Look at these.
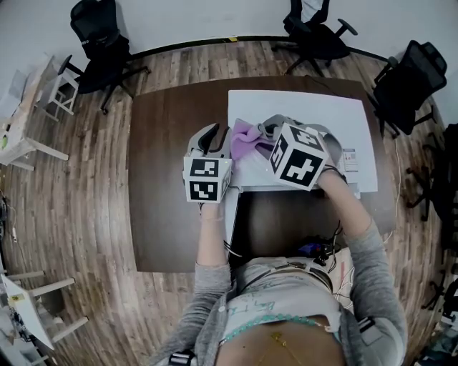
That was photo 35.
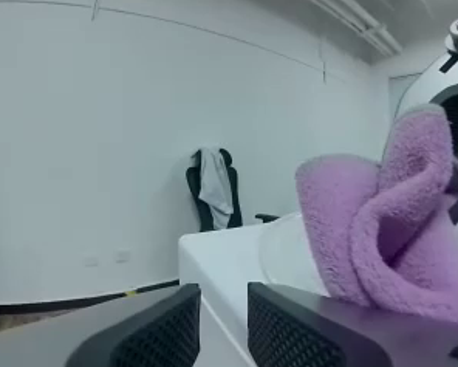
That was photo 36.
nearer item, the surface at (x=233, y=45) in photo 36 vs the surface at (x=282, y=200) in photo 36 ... the surface at (x=233, y=45) in photo 36
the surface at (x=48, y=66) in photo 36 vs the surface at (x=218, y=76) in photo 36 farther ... the surface at (x=218, y=76) in photo 36
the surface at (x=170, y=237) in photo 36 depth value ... 6 ft
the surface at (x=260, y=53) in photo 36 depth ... 7 ft
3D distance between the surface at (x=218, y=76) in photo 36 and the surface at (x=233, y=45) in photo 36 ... 1 ft
